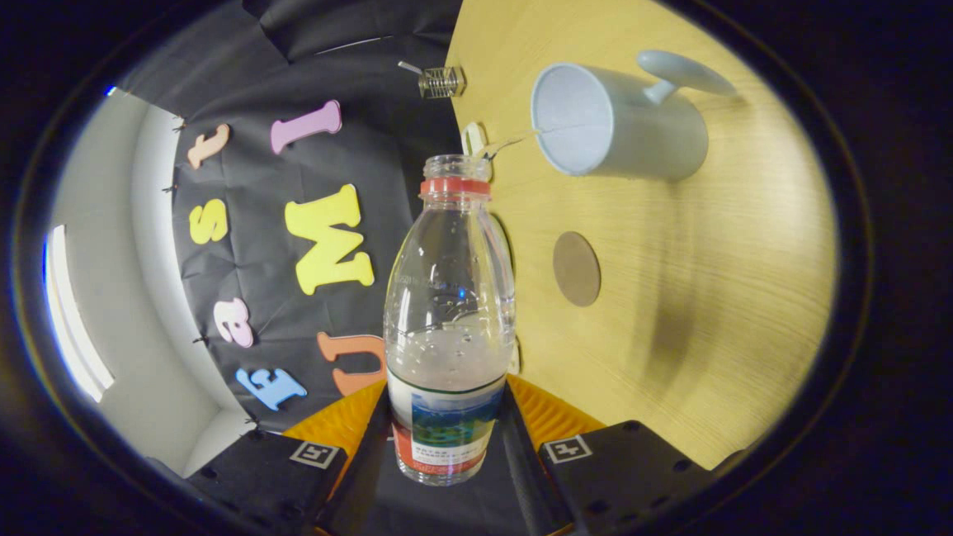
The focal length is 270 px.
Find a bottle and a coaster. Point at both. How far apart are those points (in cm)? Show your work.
Bottle: pixel (448, 329), depth: about 9.5 cm
Coaster: pixel (576, 268), depth: about 34.1 cm
Offset across the image: about 19.0 cm
Depth offset = 34.1 - 9.5 = 24.6 cm
Distance = sqrt(offset across the image^2 + depth offset^2) = sqrt(19.0^2 + 24.6^2) = 31.1 cm
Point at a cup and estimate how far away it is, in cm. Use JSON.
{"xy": [616, 124], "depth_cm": 9.4}
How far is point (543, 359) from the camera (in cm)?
48.8
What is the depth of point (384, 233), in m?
0.819
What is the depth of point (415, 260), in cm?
10.0
